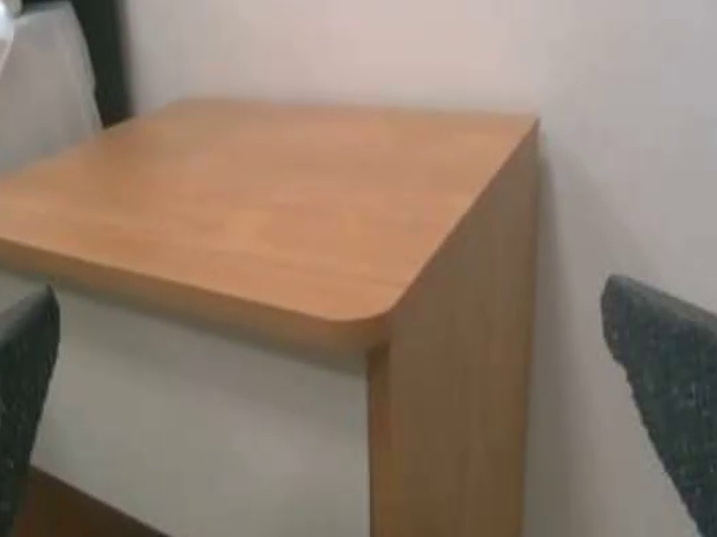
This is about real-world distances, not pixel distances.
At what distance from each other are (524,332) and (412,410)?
276mm

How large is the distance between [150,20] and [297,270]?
0.48 meters

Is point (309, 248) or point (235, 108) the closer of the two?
point (309, 248)

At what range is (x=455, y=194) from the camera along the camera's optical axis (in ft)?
1.45

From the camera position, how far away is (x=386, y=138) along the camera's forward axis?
55.6cm

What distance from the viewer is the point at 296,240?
39.2 centimetres

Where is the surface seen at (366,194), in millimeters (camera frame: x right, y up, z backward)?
(4, 38, -451)

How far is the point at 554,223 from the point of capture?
610 millimetres

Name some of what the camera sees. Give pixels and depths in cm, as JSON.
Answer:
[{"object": "table", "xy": [259, 196], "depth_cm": 46.1}]

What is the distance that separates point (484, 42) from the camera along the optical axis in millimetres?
594

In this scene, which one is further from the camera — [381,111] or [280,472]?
[381,111]

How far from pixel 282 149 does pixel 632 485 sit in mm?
407

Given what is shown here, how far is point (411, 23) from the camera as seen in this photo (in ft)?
2.02

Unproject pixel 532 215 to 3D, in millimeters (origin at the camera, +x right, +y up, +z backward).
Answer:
(147, 35, -588)

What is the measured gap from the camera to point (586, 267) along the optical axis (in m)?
0.61

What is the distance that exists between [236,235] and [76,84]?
408 millimetres

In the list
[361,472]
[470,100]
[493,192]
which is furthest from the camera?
[470,100]

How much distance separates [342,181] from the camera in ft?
1.55
